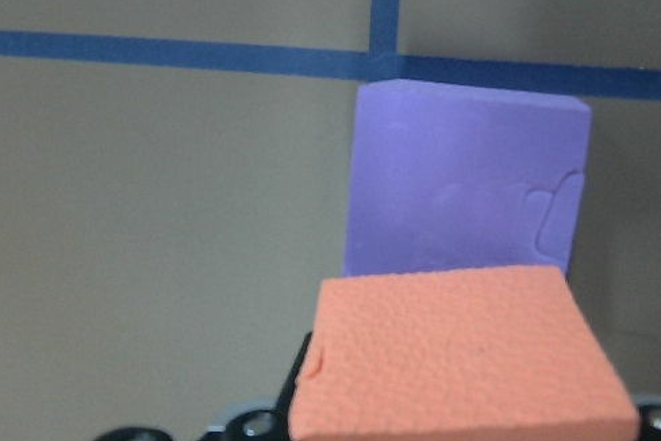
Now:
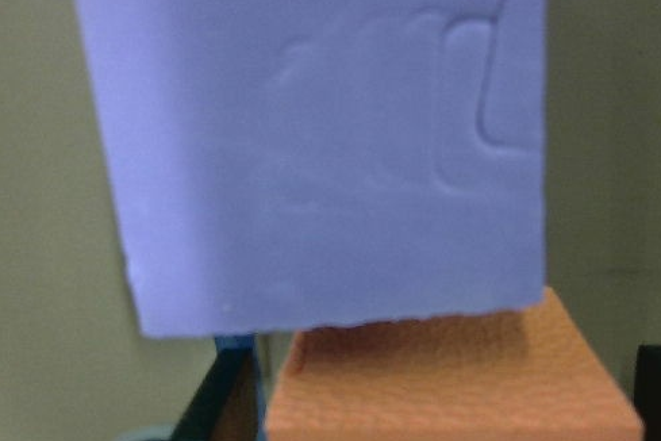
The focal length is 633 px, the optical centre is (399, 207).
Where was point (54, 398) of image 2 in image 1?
[249, 327]
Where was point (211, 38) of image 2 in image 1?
[411, 173]
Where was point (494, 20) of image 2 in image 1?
[554, 193]
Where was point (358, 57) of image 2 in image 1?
[481, 196]
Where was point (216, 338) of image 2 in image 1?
hidden
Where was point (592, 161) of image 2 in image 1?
[625, 258]
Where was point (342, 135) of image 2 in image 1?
[465, 232]
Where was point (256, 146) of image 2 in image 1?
[421, 228]
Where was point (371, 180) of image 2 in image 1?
[474, 257]
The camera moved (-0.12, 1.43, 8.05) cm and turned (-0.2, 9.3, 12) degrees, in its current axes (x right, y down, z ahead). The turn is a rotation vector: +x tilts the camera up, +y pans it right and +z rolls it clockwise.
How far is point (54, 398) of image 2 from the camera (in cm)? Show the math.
Same point in image 1: (249, 327)
Lens distortion: small
Corrected for the turn = (249, 327) rotated by (0.2, -9.3, -12) degrees = (166, 372)
Parallax in x = 166 - 54 = 112 px
Pixels from centre = 166 - 399 = -233 px
Depth = (focal length * move right - pixels from centre * move ahead) / parallax = (633 * (-0.12) - (-233) * 8.05) / 112 = (-75.96 - (-1875.65)) / 112 = 1799.69 / 112 = 16.1 cm
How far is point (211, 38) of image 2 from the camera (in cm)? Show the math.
Same point in image 1: (411, 173)
Lens distortion: small
Corrected for the turn = (411, 173) rotated by (0.2, -9.3, -12) degrees = (301, 179)
Parallax in y = 179 - 38 = 141 px
Pixels from centre = 179 - 207 = -28 px
Depth = (focal length * move down - pixels from centre * move ahead) / parallax = (633 * 1.43 - (-28) * 8.05) / 141 = (905.19 - (-225.4)) / 141 = 1130.59 / 141 = 8.0 cm
